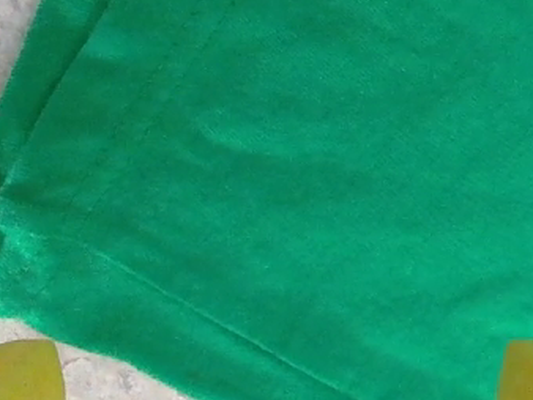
does the gripper need to shift left to line up with the green cloth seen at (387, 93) -> Nope
How far away along the pointing direction is the green cloth from the gripper fingertips? Tell me briefly. -> Approximately 0.056 metres.
What vertical correction in the tool frame aligns the tool tip with the green cloth? Tell me briefly. -> 0.024 metres up in the wrist view.
